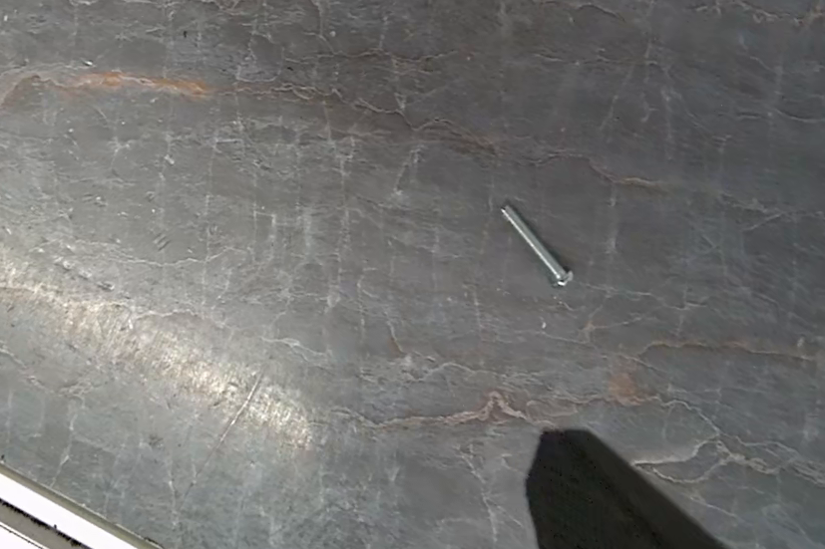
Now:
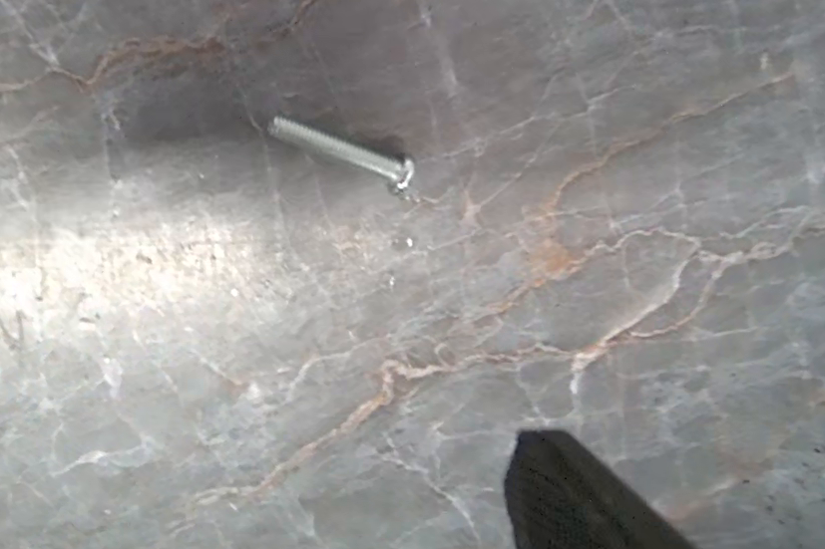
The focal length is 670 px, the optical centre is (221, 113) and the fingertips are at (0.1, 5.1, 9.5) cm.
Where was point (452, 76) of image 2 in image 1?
[613, 242]
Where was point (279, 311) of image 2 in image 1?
[447, 320]
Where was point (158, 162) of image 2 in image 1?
[426, 193]
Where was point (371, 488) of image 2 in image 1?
[444, 472]
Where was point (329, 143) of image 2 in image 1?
[529, 238]
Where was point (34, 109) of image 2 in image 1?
[377, 126]
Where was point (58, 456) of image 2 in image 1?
[273, 329]
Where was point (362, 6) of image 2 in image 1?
[580, 175]
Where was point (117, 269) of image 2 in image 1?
[370, 238]
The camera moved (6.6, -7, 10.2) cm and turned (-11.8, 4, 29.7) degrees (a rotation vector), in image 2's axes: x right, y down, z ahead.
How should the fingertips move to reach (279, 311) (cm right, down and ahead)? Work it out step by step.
Match in image 1: (447, 320)
Lens distortion: small
With the camera's turn undone = (447, 320) rotated by (11.8, -4, -29.7) degrees = (428, 59)
Shift in y = 59 - 311 = -252 px
Pixels from centre = 59 - 113 = -54 px
Depth = (focal length × move down - pixels from centre × move ahead) / shift = (670 × (-7) - (-54) × 10.2) / (-252) = (-4690 - (-550.8)) / (-252) = -4139.2 / (-252) = 16.4 cm
Right of the camera ≈ 1.4 cm
Down from the camera ≈ 4.5 cm
From the fingertips = (right, down, depth) - fingertips = (1.4, 4.5, 16.4) - (0.1, 5.1, 9.5) = (1.3, -0.6, 6.9) cm
Would closing now pinch that exact spot? no
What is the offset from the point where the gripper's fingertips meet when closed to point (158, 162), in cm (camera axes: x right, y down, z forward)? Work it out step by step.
Match in image 1: (426, 193)
Lens distortion: small
With the camera's turn undone = (426, 193) rotated by (11.8, -4, -29.7) degrees = (357, -39)
Shift in y = -39 - 162 = -201 px
Pixels from centre = -39 - 113 = -152 px
Depth = (focal length × move down - pixels from centre × move ahead) / shift = (670 × (-7) - (-152) × 10.2) / (-201) = (-4690 - (-1550.4)) / (-201) = -3139.6 / (-201) = 15.6 cm
Right of the camera = (x - centre x) × depth / focal length = (158 - 221) × 15.6 / 670 = -1.5 cm
Down from the camera = (y - centre y) × depth / focal length = (162 - 113) × 15.6 / 670 = 1.1 cm
From the fingertips = (right, down, depth) - fingertips = (-1.5, 1.1, 15.6) - (0.1, 5.1, 9.5) = (-1.6, -4.0, 6.1) cm
Would closing now pinch that exact spot? no
